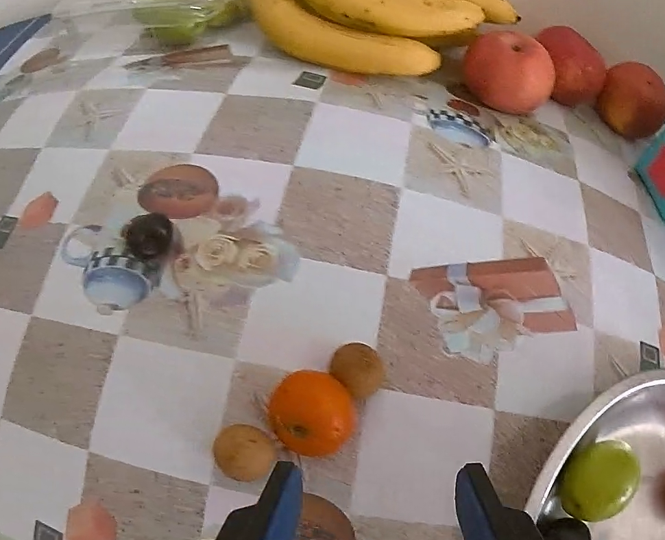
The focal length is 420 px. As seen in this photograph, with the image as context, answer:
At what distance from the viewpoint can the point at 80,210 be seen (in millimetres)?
238

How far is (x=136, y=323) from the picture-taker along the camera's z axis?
205 millimetres

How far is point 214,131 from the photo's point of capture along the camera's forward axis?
26.9cm

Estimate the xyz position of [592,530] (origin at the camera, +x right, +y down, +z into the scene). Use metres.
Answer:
(0.143, 0.136, 0.165)

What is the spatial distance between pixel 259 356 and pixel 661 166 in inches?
13.68

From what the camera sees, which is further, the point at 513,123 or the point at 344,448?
the point at 513,123

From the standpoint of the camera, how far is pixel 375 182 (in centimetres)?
25.6

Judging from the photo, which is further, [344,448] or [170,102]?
[170,102]

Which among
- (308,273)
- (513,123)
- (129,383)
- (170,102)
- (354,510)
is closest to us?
(354,510)

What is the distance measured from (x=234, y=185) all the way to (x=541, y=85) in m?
0.23

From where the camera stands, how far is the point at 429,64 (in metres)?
0.30

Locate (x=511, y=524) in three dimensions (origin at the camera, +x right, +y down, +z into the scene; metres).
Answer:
(0.039, 0.054, 0.073)

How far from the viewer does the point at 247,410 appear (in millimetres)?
188

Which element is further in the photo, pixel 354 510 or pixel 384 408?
pixel 384 408

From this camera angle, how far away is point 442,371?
0.670 ft

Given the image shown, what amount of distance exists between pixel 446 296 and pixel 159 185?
18.6cm

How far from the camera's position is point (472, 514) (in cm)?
8.3

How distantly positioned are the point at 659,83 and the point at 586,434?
349 millimetres

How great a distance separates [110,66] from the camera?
0.31 meters

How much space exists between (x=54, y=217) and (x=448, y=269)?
9.89 inches

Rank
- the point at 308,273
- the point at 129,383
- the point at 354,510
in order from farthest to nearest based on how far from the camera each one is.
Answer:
the point at 308,273 > the point at 129,383 > the point at 354,510

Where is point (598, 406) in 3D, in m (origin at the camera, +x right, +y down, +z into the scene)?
(0.130, 0.061, 0.167)

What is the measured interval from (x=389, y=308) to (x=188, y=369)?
0.351 ft
